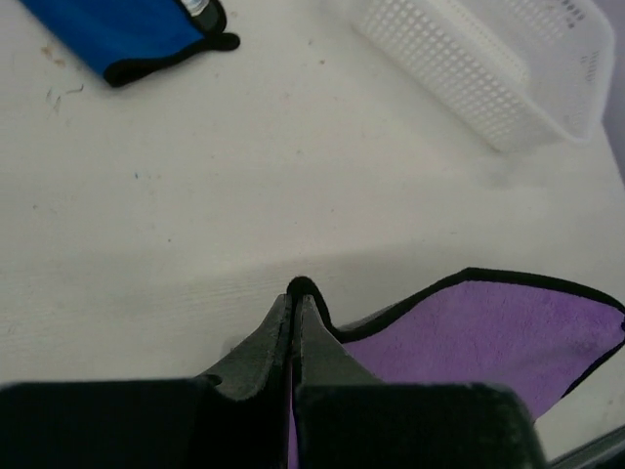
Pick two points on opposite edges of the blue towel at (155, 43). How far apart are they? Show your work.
True span ≈ 15.7 cm
Edge pixels: (64, 43), (238, 43)
Apparent span = 238 − 64 = 174 px
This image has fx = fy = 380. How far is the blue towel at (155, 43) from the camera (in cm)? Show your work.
Distance = focal length × true span / apparent span = 380 × 15.7 / 174 = 34.3 cm
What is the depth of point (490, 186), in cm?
50.1
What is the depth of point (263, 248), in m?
0.357
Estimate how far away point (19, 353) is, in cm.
26.7
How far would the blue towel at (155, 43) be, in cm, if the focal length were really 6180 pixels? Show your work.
Distance = focal length × true span / apparent span = 6180 × 15.7 / 174 = 557.6 cm
